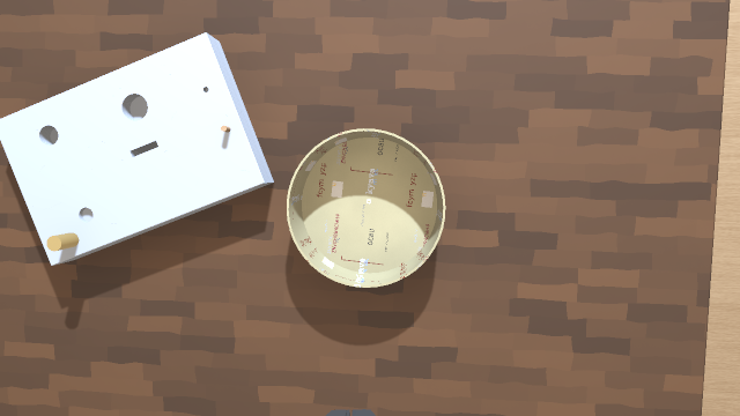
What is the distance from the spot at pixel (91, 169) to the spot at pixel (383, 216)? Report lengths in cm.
24 centimeters
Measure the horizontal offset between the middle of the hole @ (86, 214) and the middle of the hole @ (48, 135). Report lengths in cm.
7 centimeters
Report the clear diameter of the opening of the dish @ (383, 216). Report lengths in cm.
12 centimeters
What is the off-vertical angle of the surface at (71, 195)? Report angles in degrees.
90°
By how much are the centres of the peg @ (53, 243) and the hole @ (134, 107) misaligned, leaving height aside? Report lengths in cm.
12 centimeters
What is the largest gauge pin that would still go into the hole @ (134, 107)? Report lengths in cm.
2 centimeters
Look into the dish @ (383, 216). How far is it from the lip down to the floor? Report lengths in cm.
4 centimeters
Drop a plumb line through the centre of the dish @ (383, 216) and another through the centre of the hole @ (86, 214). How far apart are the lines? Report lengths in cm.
23 centimeters
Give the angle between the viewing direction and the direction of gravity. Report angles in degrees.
6°
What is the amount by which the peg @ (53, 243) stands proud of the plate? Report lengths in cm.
2 centimeters
